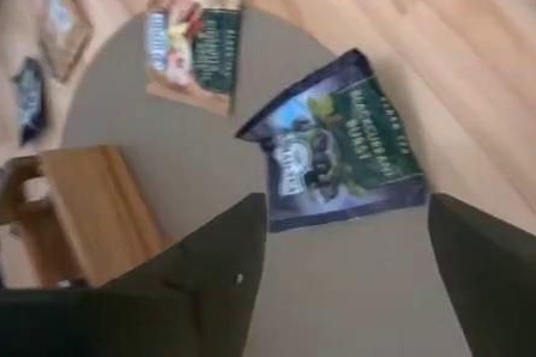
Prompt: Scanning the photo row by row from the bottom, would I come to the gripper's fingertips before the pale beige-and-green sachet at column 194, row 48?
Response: yes

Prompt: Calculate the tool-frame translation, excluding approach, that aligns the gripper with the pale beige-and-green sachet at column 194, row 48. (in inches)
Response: left: 3.0 in and up: 1.2 in

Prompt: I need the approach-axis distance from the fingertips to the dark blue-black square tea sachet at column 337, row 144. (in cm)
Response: 5.6 cm

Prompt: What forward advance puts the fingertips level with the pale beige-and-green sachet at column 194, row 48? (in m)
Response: 0.123 m

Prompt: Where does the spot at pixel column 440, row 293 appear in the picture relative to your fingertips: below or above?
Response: below

